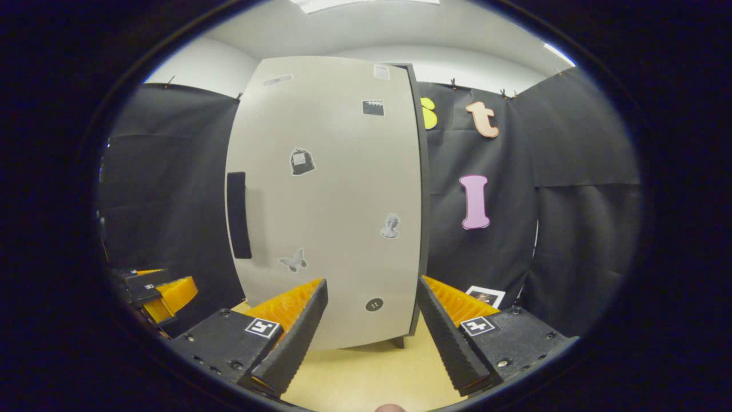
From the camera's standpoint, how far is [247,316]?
0.226 ft

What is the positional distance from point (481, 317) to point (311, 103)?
1.210ft

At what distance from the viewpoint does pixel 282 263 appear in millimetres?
258

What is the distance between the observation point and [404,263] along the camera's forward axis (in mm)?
344

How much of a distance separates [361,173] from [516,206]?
0.92m

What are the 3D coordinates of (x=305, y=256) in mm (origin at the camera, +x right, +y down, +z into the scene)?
(-99, 83, 272)

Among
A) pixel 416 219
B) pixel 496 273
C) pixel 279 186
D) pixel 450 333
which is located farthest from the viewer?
pixel 496 273

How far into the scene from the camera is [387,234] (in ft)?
1.07

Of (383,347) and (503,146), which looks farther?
(503,146)

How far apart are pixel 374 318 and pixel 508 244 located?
0.85m

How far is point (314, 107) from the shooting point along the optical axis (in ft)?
0.84

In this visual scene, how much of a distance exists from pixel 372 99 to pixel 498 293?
0.79m

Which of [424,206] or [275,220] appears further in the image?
[424,206]

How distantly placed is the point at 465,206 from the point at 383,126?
67.0 centimetres

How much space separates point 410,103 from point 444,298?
408 millimetres

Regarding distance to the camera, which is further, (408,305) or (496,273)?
(496,273)

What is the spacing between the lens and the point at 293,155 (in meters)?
0.25

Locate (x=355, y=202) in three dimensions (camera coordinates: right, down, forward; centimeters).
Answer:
(-1.8, -1.6, 29.9)

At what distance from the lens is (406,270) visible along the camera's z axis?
0.35 m

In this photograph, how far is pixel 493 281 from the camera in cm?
75.2

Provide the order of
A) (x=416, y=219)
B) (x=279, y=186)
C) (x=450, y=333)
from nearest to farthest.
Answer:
(x=450, y=333) → (x=279, y=186) → (x=416, y=219)

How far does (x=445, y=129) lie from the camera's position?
84.5cm

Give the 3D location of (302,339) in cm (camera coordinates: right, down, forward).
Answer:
(-3.8, 8.7, 7.7)
